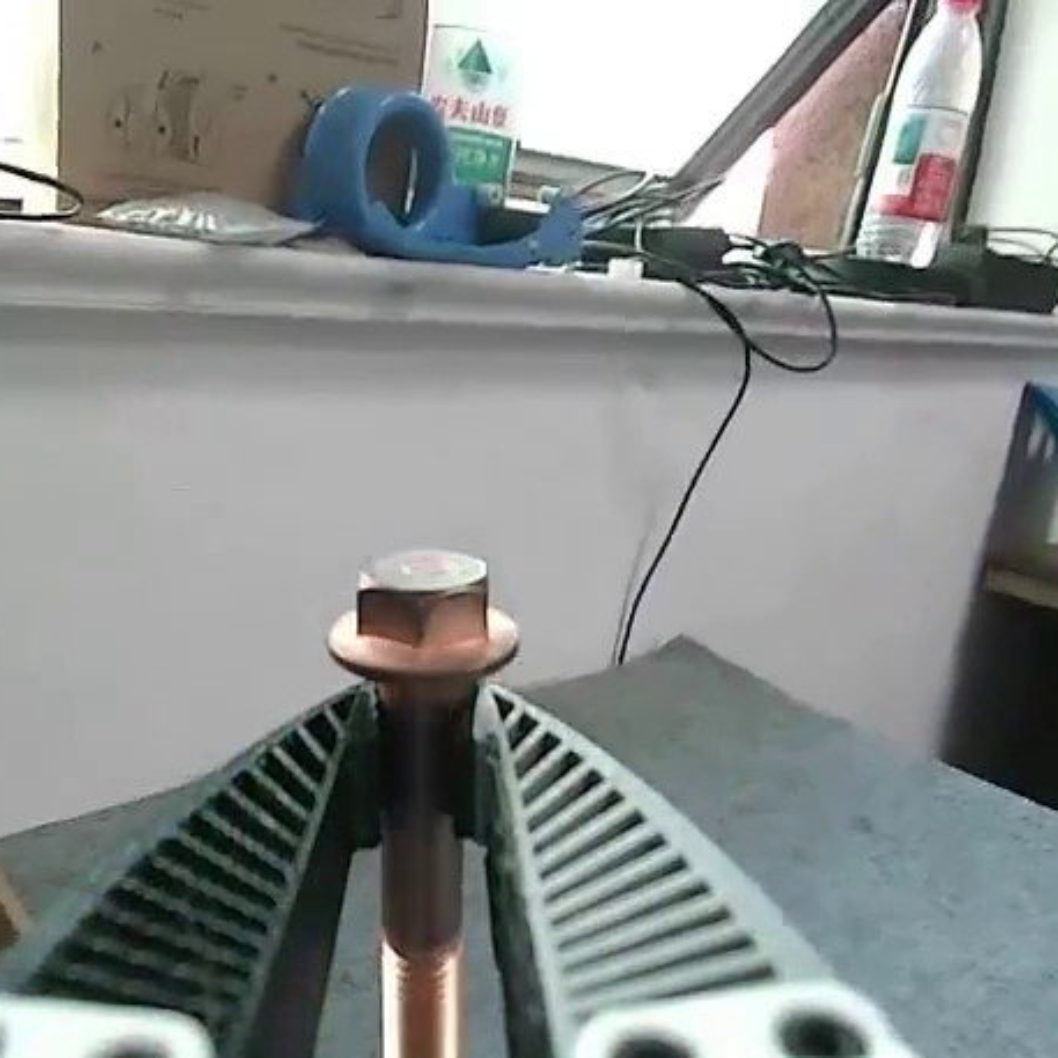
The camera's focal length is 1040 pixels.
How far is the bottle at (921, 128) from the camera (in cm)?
78.0
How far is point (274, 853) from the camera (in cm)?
9.5
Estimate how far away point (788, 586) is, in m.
0.845
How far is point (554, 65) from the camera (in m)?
1.107
